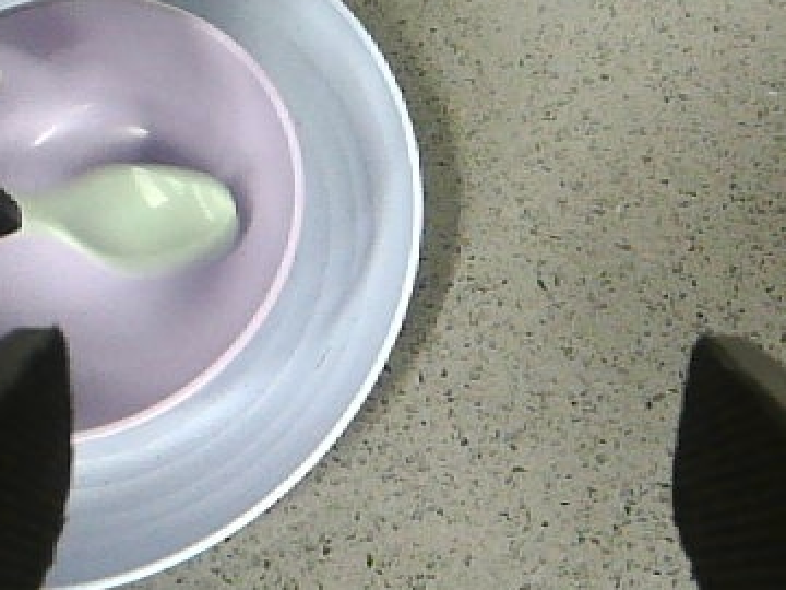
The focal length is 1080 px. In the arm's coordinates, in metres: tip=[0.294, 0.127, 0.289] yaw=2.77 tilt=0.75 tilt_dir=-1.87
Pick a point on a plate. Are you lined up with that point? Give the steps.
Plate: pixel (173, 481)
Where the gripper would land if lowered vertically: (417, 504)
Gap right in the image ≈ -0.070 m
Gap up in the image ≈ 0.006 m
Image right, in the arm's axes = (cos(yaw), sin(yaw)) = (cos(2.77), sin(2.77)) = (-0.932, 0.363)
Image up, in the arm's axes = (-sin(yaw), cos(yaw)) = (-0.363, -0.932)
Move = gap right × image right + gap up × image up = -0.070 × (-0.932, 0.363) + 0.006 × (-0.363, -0.932) = (0.063, -0.031) m
Goal = tip + move = (0.294, 0.127) + (0.063, -0.031) = (0.357, 0.096) m
Distance to move = √(0.063² + (-0.031)²) = 0.070 m
Lined up (within 0.02 m)? 0.070 ≥ 0.02, so no
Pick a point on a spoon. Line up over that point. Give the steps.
Spoon: pixel (149, 219)
Where the gripper would land if lowered vertically: (417, 504)
Gap right in the image ≈ -0.084 m
Gap up in the image ≈ 0.082 m
Image right, in the arm's axes = (cos(yaw), sin(yaw)) = (cos(2.77), sin(2.77)) = (-0.932, 0.363)
Image up, in the arm's axes = (-sin(yaw), cos(yaw)) = (-0.363, -0.932)
Move = gap right × image right + gap up × image up = -0.084 × (-0.932, 0.363) + 0.082 × (-0.363, -0.932) = (0.049, -0.107) m
Goal = tip + move = (0.294, 0.127) + (0.049, -0.107) = (0.343, 0.020) m
Distance to move = √(0.049² + (-0.107)²) = 0.118 m
Lined up before the move (within 0.02 m)? 0.118 ≥ 0.02, so no
